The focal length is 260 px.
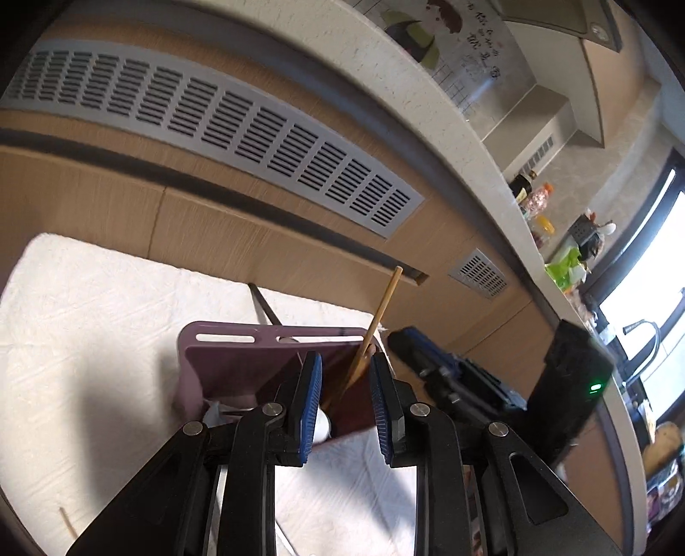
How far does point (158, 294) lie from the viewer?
24.2 cm

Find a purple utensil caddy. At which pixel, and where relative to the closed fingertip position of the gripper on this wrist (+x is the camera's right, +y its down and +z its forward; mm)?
(240, 363), offset (-73, 18, 42)

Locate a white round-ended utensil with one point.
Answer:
(321, 422)

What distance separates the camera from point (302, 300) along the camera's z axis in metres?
0.403

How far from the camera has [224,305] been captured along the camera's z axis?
29.9cm

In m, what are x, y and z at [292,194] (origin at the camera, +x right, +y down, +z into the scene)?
(-0.056, -0.104, 0.272)

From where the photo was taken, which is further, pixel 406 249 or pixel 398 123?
pixel 406 249

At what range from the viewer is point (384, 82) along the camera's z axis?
0.585 feet

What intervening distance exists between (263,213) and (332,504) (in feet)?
1.093

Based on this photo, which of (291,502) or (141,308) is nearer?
(291,502)

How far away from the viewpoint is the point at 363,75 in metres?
0.170

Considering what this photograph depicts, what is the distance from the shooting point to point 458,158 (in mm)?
262

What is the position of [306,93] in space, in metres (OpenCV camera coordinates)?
(-0.034, -0.179, 0.191)

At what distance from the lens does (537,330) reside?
24.05 inches

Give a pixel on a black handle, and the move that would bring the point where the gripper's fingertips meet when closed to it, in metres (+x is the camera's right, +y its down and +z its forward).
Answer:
[263, 306], offset (-0.104, -0.013, 0.203)

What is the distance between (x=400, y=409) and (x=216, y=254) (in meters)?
0.296

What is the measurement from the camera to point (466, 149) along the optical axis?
25.3 centimetres

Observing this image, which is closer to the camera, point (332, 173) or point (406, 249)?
point (332, 173)

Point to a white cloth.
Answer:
(85, 325)

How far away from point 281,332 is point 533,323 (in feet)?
2.447

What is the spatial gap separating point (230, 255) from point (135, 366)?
7.06 inches
